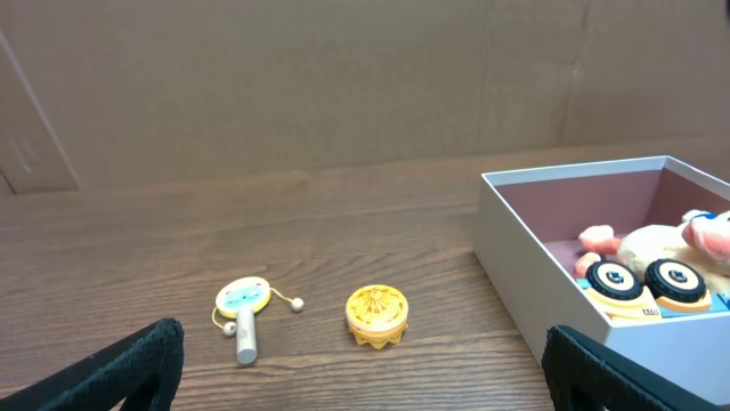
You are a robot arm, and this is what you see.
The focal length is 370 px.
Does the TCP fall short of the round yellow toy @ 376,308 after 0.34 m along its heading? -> No.
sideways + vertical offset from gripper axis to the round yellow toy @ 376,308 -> Right: 0.010 m, down: 0.137 m.
